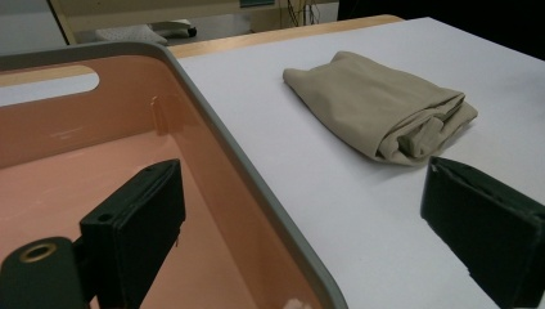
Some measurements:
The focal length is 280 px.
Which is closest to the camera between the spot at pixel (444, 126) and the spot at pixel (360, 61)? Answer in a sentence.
It's the spot at pixel (444, 126).

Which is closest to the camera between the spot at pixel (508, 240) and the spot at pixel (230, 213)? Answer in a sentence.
It's the spot at pixel (508, 240).

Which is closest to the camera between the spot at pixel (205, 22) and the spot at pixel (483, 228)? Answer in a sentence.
It's the spot at pixel (483, 228).

